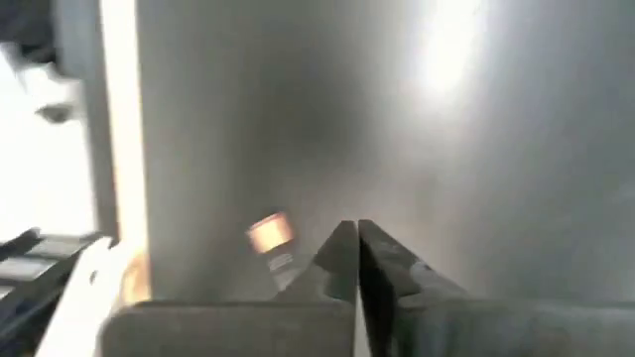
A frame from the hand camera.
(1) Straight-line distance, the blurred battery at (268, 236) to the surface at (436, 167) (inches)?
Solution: 3.5 inches
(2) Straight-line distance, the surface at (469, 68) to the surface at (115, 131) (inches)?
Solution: 6.5 inches
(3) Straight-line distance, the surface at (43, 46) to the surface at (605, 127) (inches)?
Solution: 10.1 inches
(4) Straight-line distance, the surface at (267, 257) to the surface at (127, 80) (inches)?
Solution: 4.3 inches
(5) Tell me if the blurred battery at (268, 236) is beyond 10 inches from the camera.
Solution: no
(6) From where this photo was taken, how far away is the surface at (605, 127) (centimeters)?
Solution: 14.4 centimeters
